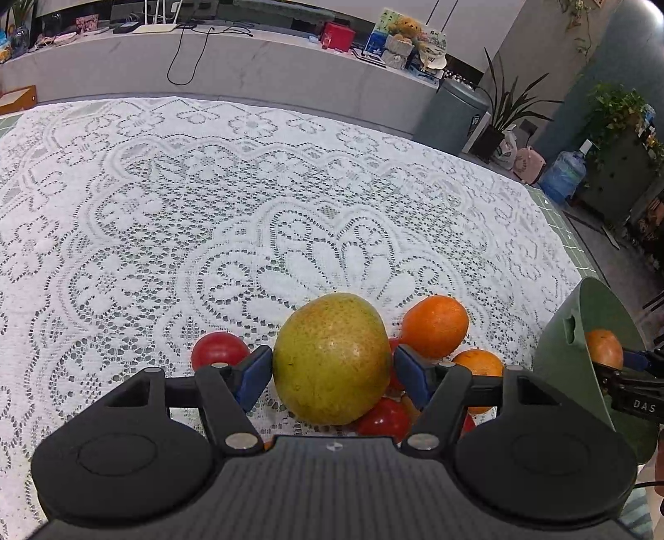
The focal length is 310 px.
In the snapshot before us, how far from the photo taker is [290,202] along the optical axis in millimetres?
266

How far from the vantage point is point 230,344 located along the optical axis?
0.153 metres

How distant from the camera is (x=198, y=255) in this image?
20.5 cm

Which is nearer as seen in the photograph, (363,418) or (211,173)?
(363,418)

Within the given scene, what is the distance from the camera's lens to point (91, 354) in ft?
0.453

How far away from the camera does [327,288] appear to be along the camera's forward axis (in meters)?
0.223

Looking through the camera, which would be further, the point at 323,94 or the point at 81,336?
the point at 323,94

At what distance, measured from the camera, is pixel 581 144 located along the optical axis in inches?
70.25

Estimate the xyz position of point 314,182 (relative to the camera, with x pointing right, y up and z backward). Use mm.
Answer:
(-19, 92, -293)

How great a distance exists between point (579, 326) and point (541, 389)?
147mm

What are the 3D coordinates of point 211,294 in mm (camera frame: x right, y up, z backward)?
(-79, -11, -191)

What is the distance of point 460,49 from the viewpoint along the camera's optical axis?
50.91 inches

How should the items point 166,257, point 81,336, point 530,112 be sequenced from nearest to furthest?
point 81,336
point 166,257
point 530,112

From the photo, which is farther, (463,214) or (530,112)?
(530,112)

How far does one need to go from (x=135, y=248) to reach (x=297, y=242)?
0.125m

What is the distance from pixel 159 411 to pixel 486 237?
0.372m

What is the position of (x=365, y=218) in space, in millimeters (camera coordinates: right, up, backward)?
(30, 55, -286)

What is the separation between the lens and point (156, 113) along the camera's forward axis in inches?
11.59

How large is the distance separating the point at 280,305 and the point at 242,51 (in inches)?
52.29

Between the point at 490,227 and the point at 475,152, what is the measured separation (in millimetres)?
1640

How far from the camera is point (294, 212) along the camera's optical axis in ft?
0.854

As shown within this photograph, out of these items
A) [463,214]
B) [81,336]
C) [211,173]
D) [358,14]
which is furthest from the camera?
[358,14]

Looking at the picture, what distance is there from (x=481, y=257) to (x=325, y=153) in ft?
0.689
